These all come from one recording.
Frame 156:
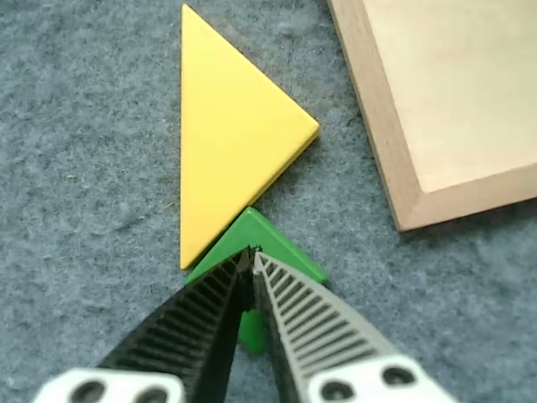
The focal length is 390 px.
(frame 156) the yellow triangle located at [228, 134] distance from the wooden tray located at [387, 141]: 5.4 centimeters
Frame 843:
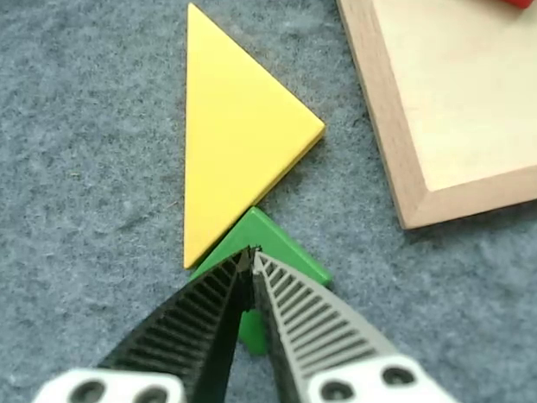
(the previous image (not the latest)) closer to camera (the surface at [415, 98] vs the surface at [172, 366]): the surface at [172, 366]
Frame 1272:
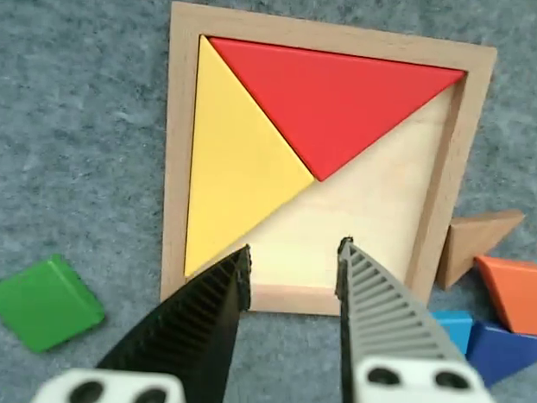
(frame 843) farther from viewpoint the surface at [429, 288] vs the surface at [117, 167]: the surface at [117, 167]
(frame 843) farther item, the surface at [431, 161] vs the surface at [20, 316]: the surface at [20, 316]
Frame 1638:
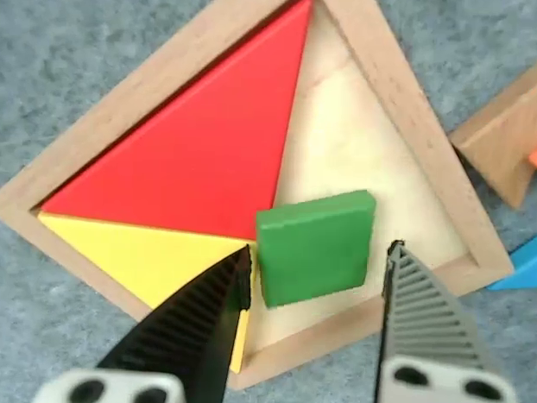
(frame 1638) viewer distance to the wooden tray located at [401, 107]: 10.0 centimeters
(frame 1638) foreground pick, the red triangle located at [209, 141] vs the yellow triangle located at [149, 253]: the red triangle
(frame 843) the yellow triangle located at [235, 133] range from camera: 13.8 centimeters
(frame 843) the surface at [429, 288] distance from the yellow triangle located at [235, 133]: 8.4 centimeters
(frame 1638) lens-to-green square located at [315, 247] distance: 11.9 centimeters
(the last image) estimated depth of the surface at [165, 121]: 10.2 centimeters
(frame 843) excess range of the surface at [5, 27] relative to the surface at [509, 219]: 4.4 centimeters
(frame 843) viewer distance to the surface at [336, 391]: 7.2 centimeters
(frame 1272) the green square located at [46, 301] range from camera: 16.8 centimeters
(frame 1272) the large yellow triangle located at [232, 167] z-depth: 15.6 centimeters
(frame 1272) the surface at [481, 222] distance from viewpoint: 17.1 centimeters
